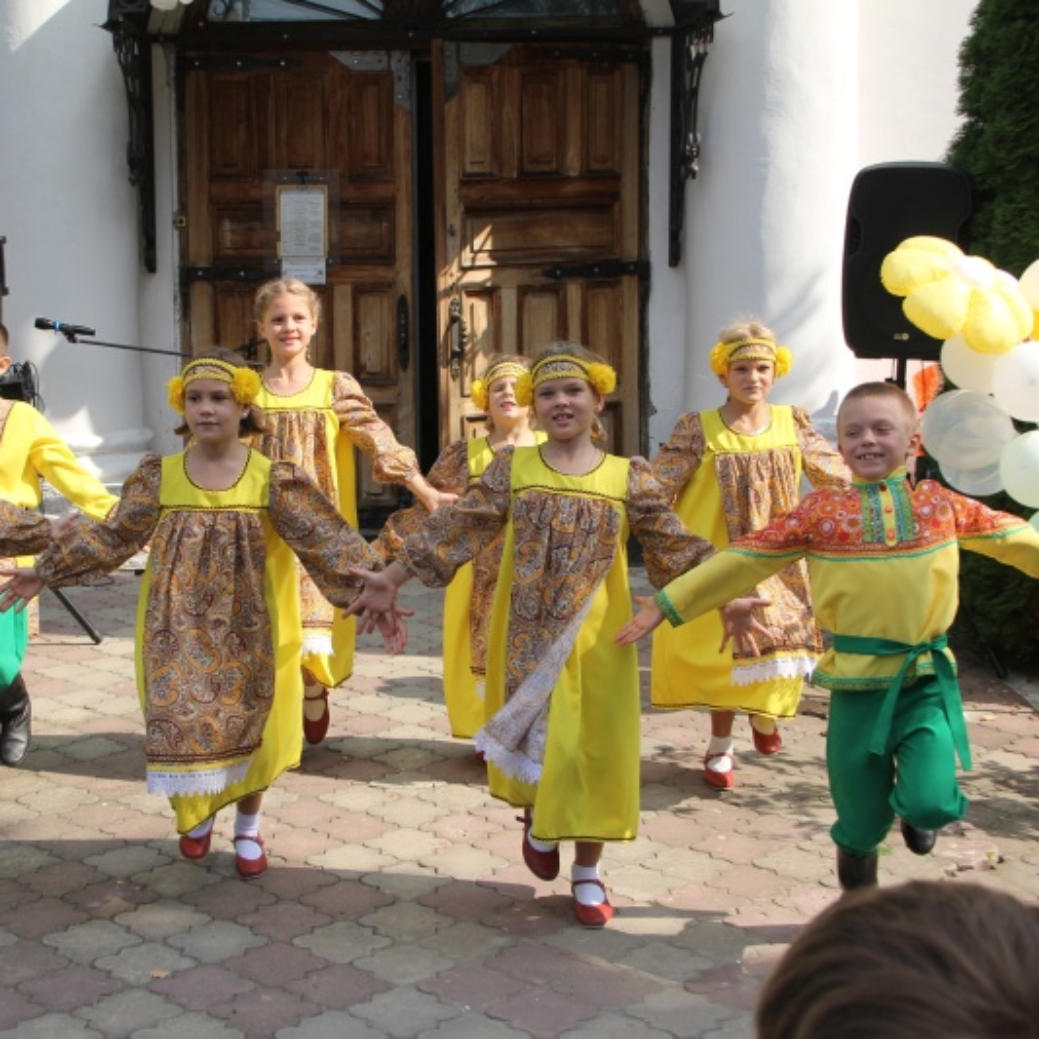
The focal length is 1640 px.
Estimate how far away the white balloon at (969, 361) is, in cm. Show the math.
Edges: (941, 348), (997, 359)
Physical size ≈ 20.8 cm
Apparent size = √((997 − 941)² + (359 − 348)²) = 57 px
Distance = focal length × physical size / apparent size = 1640 × 20.8 / 57 = 598.5 cm
